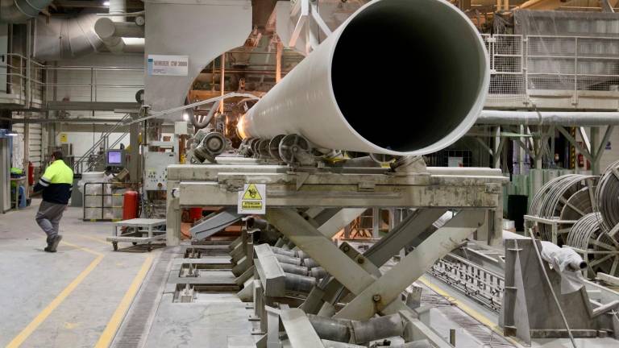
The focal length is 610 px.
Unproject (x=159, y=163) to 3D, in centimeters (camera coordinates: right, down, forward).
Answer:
(-286, -19, 1164)

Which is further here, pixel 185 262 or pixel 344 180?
pixel 185 262

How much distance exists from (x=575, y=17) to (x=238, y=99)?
8242 millimetres

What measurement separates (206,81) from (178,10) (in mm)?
7059

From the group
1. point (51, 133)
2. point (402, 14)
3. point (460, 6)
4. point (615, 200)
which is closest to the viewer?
point (402, 14)

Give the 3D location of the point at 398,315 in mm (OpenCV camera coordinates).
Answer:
(619, 982, 4242)

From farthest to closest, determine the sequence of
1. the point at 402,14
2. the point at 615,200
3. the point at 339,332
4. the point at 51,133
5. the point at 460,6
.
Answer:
the point at 51,133, the point at 460,6, the point at 615,200, the point at 339,332, the point at 402,14

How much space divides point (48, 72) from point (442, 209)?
22.5 metres

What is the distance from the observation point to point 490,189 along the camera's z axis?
4.11 m

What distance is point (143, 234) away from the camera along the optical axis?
39.1 ft

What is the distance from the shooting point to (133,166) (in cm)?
1454

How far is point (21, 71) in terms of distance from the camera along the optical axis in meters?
16.0

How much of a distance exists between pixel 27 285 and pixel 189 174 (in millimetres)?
5095

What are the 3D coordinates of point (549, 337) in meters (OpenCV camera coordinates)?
(2.28, 1.55, 5.80)

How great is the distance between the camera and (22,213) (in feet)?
52.6

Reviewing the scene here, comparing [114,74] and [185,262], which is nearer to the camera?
[185,262]

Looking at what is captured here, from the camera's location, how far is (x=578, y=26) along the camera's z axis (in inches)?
509

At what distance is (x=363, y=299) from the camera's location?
13.8 ft

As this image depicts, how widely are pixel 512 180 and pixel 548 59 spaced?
378 centimetres

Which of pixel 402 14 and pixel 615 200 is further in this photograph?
pixel 615 200

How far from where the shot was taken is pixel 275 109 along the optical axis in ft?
16.0

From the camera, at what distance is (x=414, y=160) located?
4.00 metres

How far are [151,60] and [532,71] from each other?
25.0 ft
